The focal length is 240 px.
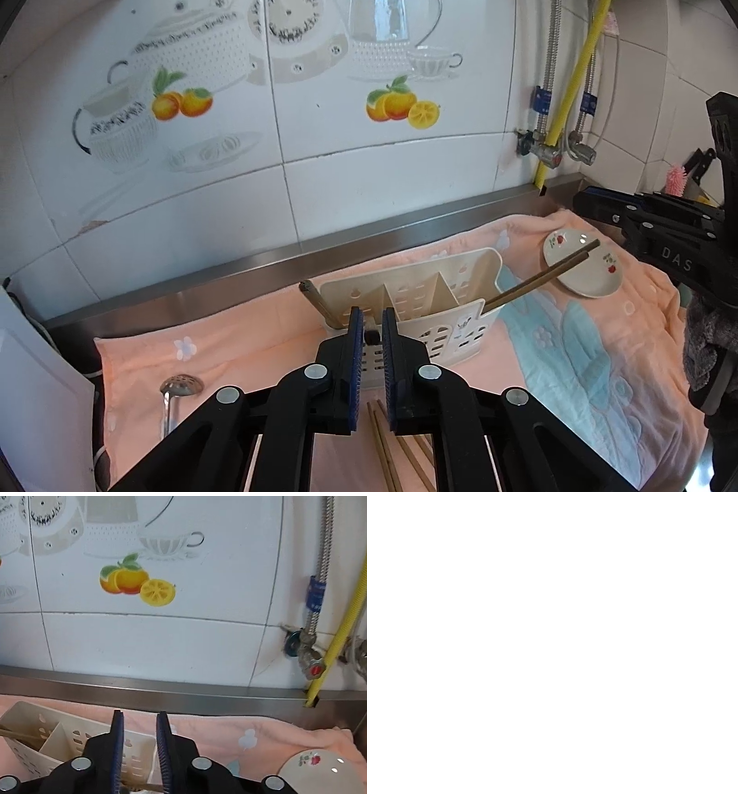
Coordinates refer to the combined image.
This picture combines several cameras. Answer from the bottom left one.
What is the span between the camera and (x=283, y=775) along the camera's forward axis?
0.329 m

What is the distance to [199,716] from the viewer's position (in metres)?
0.372

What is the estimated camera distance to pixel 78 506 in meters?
0.245

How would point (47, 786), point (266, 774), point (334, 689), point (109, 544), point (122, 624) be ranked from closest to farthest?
1. point (47, 786)
2. point (109, 544)
3. point (122, 624)
4. point (266, 774)
5. point (334, 689)

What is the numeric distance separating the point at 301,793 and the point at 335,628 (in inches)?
10.51

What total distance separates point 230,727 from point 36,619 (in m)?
0.354

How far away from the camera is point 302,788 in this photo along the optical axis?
0.320 m

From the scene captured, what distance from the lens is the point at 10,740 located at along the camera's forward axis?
21.3 centimetres

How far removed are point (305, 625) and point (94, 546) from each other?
1.017 ft

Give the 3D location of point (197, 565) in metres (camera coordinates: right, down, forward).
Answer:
(0.020, -0.098, 0.290)

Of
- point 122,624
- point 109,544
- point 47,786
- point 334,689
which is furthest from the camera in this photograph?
point 334,689

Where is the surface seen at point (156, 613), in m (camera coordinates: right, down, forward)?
(-0.036, -0.042, 0.321)

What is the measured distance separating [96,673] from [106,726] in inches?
5.41

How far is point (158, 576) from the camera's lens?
0.297 metres

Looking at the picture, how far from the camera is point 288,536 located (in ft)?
0.882

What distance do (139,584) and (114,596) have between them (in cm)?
3.9

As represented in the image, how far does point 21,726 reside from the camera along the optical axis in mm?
253

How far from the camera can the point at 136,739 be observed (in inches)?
9.88

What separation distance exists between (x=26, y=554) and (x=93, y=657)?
0.188m

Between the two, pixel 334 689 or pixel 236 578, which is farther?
pixel 334 689

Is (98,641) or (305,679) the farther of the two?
(305,679)

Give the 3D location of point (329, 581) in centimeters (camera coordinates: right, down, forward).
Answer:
(21.2, -9.0, 29.3)
